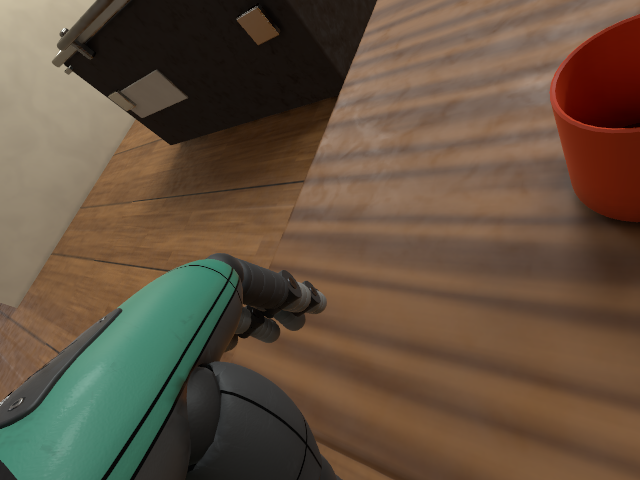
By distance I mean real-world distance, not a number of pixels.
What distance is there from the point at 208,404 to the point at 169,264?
2.25 meters

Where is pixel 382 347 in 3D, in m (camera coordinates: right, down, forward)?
(0.054, 0.093, 0.333)

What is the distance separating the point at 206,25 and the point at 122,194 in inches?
79.40

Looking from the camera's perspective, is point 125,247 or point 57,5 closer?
point 125,247

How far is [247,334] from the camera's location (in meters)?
0.21

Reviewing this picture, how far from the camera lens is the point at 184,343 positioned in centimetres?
9.4

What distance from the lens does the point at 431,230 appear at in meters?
0.36

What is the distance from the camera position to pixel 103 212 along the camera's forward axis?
334.2cm

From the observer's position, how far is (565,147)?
252 millimetres

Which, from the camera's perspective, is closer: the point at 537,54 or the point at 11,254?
the point at 537,54

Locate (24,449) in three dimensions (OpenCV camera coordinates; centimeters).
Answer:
(-5.0, 3.5, 6.4)

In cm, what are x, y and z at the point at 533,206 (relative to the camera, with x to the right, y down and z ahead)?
(17.4, -2.7, 31.4)

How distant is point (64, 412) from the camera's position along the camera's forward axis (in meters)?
0.07

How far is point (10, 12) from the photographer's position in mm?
3425

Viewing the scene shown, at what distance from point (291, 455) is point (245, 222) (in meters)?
1.86

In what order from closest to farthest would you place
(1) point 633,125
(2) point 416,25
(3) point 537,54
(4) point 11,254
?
(1) point 633,125, (3) point 537,54, (2) point 416,25, (4) point 11,254

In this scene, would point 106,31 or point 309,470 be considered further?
point 106,31

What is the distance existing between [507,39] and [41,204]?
4.27m

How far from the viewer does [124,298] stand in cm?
230.4

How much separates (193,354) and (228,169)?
2.32 meters

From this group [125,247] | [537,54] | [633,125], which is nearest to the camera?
[633,125]

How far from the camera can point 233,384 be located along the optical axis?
94 millimetres

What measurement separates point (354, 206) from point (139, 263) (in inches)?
90.80
